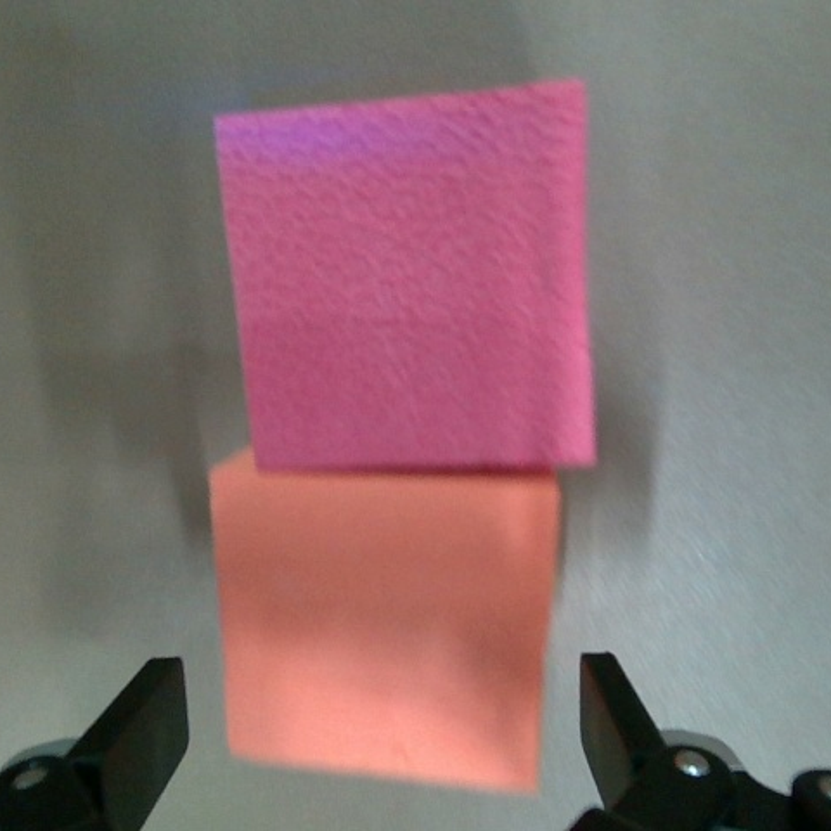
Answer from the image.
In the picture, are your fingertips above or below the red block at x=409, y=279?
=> below
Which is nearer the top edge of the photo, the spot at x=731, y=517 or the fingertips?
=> the spot at x=731, y=517
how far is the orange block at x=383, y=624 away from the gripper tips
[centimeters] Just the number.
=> 3.9
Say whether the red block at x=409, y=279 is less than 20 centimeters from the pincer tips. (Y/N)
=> Y
